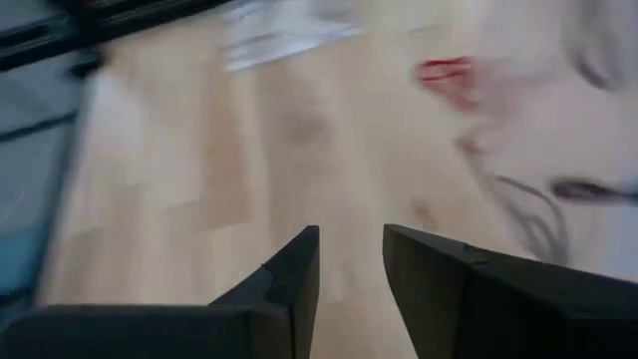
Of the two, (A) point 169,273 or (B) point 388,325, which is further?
(A) point 169,273

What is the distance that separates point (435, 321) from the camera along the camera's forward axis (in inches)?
3.18

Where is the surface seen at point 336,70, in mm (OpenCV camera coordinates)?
(17, -119, 344)

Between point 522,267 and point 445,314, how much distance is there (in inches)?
0.86

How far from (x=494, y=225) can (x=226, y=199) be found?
21.4 cm

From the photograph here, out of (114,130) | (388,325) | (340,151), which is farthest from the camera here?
(114,130)

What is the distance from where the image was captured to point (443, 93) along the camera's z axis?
30.4 centimetres

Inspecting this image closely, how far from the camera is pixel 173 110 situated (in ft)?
1.16

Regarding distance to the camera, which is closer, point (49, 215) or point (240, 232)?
point (240, 232)

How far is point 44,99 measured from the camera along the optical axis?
40.6 centimetres

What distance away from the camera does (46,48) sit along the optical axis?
44.6cm

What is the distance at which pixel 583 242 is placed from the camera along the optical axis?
0.22 metres

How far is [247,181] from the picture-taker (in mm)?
288

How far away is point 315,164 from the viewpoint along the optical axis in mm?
287

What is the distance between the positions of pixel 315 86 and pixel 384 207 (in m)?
0.16

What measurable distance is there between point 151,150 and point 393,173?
0.797 ft

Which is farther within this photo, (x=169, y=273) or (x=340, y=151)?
(x=340, y=151)

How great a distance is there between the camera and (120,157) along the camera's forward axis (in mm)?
331

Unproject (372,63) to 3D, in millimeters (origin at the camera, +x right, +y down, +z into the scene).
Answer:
(55, -125, 341)

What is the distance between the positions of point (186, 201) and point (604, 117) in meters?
0.36

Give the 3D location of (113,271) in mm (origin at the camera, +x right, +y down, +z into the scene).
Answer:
(-170, 74, 263)

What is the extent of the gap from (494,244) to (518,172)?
67mm

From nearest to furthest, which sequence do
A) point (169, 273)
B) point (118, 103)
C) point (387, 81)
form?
1. point (169, 273)
2. point (387, 81)
3. point (118, 103)
